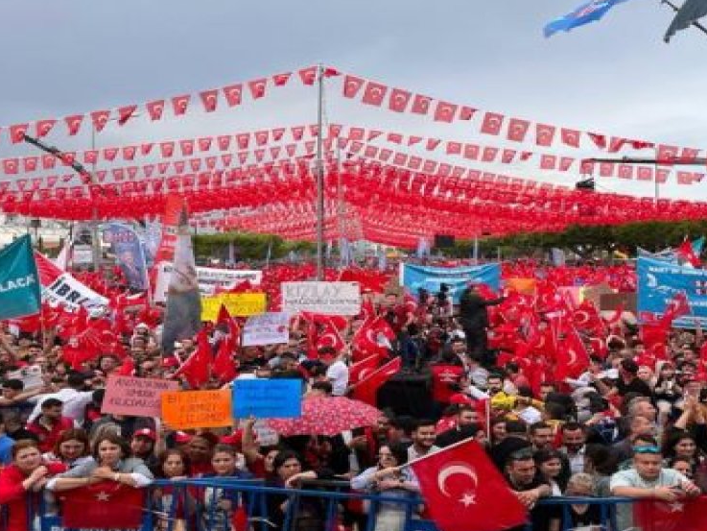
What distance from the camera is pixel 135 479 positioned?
5.86 metres

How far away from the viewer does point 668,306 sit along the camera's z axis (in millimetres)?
13965

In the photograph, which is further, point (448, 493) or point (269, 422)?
point (269, 422)

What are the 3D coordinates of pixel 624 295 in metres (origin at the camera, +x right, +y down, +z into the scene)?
(5.06, 0.56, 19.81)

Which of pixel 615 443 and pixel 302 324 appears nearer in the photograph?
pixel 615 443

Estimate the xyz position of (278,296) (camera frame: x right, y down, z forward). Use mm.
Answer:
(-1458, 597, 20816)

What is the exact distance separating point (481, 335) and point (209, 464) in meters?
9.11

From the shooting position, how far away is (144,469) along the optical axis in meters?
6.21

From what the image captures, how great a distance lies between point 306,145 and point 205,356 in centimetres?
2065

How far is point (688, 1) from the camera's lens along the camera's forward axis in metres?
8.84

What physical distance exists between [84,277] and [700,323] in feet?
63.9

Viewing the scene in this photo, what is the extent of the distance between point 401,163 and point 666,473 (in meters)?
27.8

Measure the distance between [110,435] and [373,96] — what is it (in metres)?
17.2

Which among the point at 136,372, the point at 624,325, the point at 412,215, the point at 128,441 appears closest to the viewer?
the point at 128,441

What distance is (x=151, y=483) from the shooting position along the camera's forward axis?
19.4 ft

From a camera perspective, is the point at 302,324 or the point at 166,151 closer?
the point at 302,324

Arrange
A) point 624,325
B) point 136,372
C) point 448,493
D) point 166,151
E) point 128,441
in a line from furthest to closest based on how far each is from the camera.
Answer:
point 166,151, point 624,325, point 136,372, point 128,441, point 448,493

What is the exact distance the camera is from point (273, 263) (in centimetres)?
7587

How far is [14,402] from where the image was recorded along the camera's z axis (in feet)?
30.7

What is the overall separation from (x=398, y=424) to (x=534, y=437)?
126 centimetres

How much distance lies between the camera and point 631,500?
5699 millimetres

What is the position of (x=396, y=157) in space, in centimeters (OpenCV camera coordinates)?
(134, -334, 3296)

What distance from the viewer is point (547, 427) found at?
714 cm
